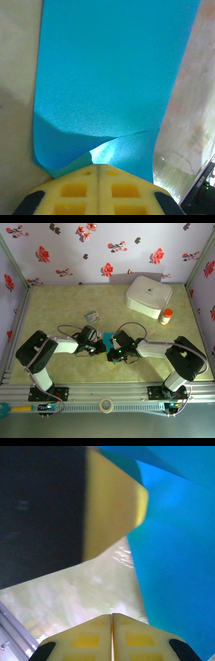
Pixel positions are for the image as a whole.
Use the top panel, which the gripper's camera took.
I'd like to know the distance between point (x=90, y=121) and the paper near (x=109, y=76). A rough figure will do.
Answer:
Approx. 2 cm.
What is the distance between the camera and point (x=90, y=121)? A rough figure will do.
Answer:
Approx. 8 cm.
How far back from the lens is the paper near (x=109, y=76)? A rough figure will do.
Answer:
Approx. 8 cm.
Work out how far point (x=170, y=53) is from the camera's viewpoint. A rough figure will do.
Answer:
Approx. 12 cm.
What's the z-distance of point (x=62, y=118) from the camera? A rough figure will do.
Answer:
Approx. 7 cm.
